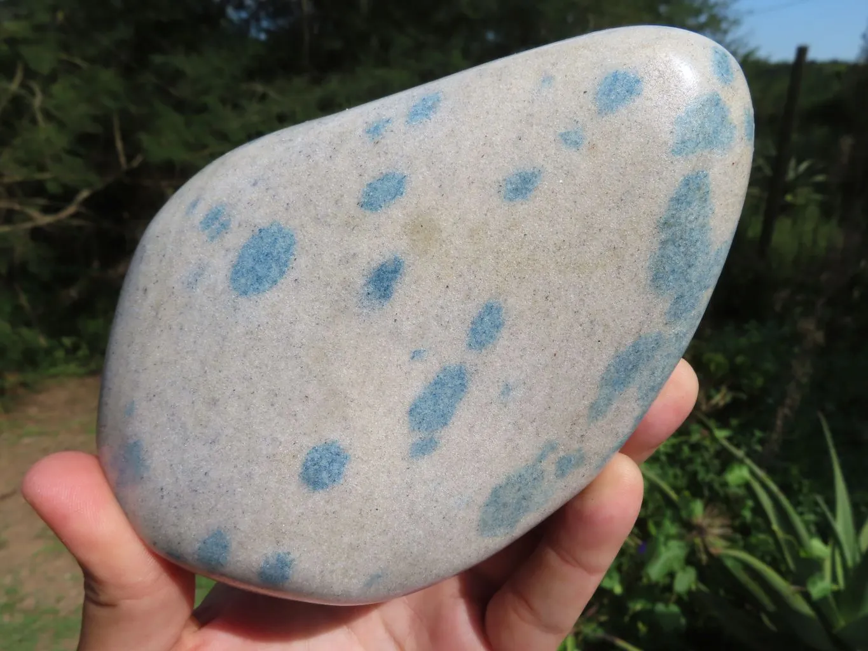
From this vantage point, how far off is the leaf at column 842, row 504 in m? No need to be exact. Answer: 2.2 metres
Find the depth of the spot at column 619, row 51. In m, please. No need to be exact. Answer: 1.3 metres
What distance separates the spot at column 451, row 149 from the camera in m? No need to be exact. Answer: 1.4 metres
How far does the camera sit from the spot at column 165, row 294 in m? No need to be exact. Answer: 1.4 metres
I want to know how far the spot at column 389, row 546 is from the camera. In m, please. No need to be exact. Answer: 1.4 metres
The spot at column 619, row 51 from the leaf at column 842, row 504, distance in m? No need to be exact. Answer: 1.4 metres
